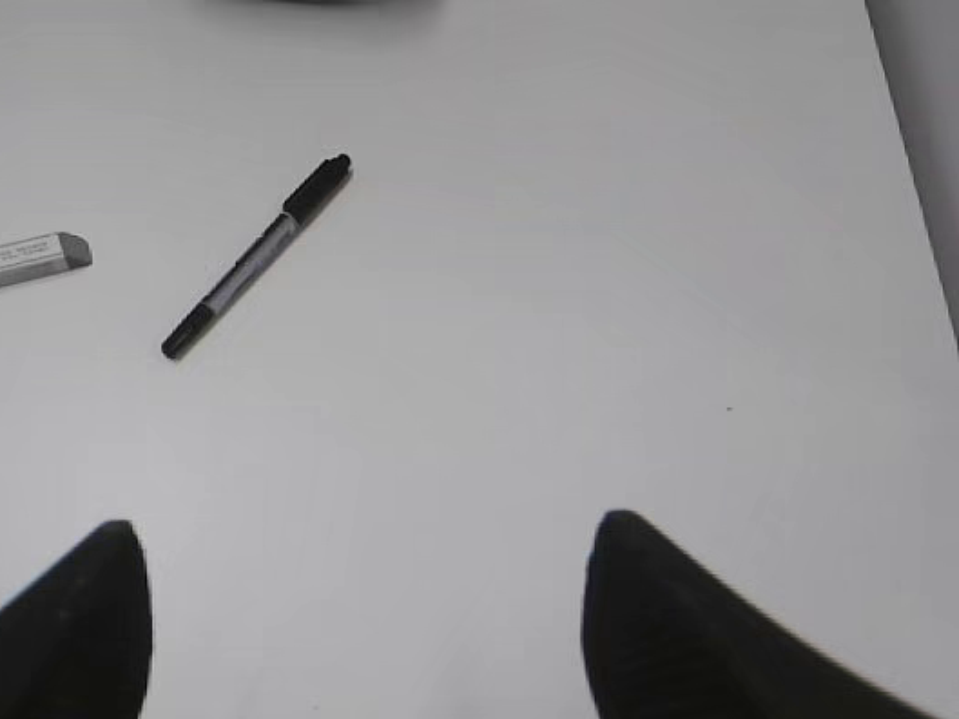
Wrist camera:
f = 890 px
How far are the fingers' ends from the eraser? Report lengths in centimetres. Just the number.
32.2
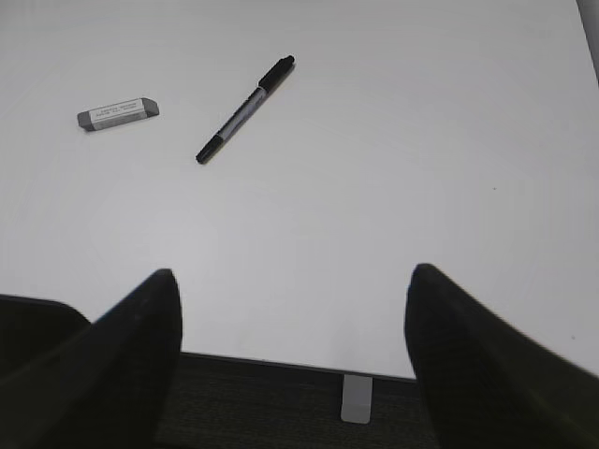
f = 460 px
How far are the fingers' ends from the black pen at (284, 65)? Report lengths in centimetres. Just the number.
33.8
